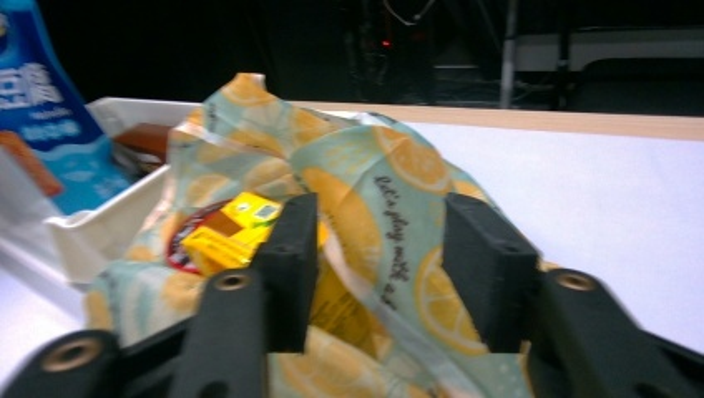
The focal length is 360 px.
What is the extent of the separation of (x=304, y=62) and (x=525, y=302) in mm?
1648

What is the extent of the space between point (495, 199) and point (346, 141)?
0.22 meters

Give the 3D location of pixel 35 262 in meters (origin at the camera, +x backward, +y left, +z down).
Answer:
(-0.326, 0.287, 0.057)

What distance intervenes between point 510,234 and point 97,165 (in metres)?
0.42

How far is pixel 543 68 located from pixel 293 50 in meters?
1.05

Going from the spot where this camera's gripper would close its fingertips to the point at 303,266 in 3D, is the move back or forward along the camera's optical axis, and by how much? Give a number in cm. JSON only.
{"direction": "back", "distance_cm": 3.8}

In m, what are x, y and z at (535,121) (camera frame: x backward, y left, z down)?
(-0.418, -0.215, -0.091)

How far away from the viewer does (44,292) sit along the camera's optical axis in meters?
0.31

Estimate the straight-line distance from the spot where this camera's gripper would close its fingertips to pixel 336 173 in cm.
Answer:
2.4

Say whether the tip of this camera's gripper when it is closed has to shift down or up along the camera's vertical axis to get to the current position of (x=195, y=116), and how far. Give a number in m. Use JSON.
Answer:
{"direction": "up", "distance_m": 0.063}

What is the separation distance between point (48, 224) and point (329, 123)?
208mm

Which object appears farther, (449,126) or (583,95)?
(583,95)

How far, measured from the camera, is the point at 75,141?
356mm

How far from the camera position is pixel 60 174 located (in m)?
0.37

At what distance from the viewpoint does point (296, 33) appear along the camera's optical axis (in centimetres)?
150.6

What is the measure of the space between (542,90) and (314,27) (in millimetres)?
1128

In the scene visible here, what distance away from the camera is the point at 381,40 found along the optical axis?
196.3 cm

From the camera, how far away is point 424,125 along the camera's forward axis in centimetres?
44.2

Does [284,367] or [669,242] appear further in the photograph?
[669,242]

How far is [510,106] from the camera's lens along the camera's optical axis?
1634mm

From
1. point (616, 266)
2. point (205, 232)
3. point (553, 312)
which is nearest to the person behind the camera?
point (553, 312)

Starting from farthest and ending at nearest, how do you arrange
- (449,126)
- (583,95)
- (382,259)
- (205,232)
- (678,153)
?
(583,95) > (449,126) > (678,153) > (205,232) > (382,259)

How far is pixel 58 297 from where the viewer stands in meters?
0.30

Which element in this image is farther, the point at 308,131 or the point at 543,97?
the point at 543,97

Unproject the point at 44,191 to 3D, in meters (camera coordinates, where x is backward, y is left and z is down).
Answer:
(-0.400, 0.343, -0.010)

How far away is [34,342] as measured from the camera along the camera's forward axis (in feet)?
0.88

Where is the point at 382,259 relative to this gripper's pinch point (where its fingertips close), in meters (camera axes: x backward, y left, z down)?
(-0.005, -0.001, 0.011)
